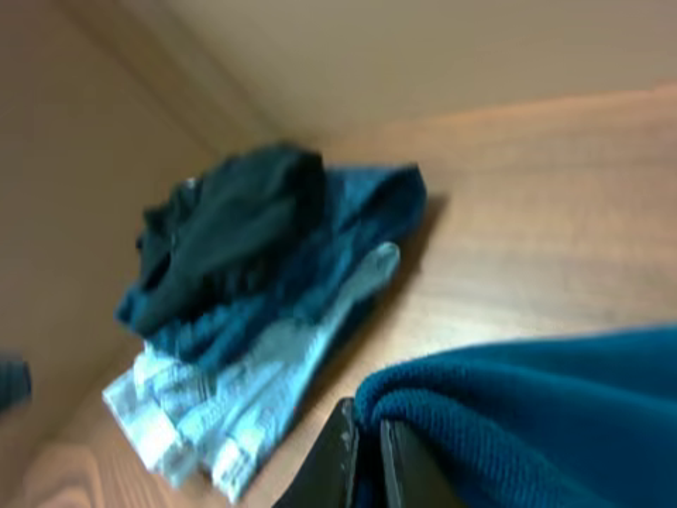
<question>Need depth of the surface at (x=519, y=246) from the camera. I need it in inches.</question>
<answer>14.1 inches.</answer>
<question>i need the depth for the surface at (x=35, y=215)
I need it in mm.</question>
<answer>667 millimetres.</answer>
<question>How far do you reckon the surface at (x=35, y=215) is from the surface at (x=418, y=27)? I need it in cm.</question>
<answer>56.8 centimetres.</answer>
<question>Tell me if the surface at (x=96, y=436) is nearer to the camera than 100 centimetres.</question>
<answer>Yes.</answer>
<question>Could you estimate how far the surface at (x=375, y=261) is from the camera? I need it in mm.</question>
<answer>404 millimetres.</answer>
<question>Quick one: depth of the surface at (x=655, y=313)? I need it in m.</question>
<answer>0.261 metres.</answer>
